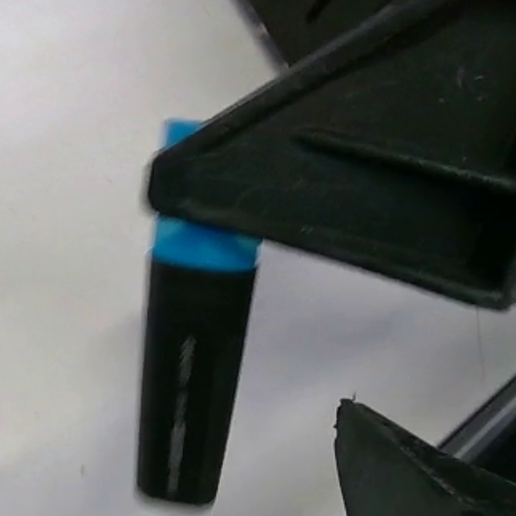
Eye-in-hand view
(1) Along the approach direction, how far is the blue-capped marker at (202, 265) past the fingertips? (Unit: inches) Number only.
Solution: 0.9
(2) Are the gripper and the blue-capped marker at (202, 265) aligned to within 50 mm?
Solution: Yes.
